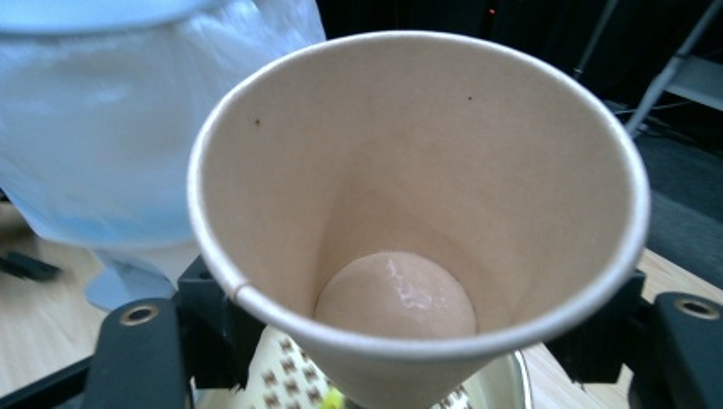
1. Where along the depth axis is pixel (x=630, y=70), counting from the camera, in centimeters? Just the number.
174.9
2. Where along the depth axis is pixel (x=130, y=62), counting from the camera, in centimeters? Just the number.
16.5
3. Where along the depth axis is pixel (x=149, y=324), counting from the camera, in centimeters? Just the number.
6.2
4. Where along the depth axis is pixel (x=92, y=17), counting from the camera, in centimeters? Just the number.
15.1
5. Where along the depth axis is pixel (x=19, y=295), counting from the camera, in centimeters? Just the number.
32.5
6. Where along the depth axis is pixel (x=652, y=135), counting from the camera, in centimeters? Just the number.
175.0
